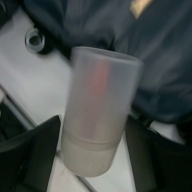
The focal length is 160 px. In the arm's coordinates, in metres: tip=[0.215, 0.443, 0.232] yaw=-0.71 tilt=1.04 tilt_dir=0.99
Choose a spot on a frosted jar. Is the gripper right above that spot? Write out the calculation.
Frosted jar: pixel (97, 99)
Spot straight below the gripper: (92, 117)
Error right in the image ≈ 0.015 m
Error up in the image ≈ 0.010 m
Image right, in the arm's axes = (cos(yaw), sin(yaw)) = (cos(-0.71), sin(-0.71)) = (0.758, -0.652)
Image up, in the arm's axes = (-sin(yaw), cos(yaw)) = (0.652, 0.758)
Move = error right × image right + error up × image up = 0.015 × (0.758, -0.652) + 0.010 × (0.652, 0.758) = (0.018, -0.002) m
Target = tip + move = (0.215, 0.443) + (0.018, -0.002) = (0.233, 0.441) m
Distance to move = √(0.018² + (-0.002)²) = 0.018 m
Lined up (within 0.02 m)? 0.018 < 0.02, so yes
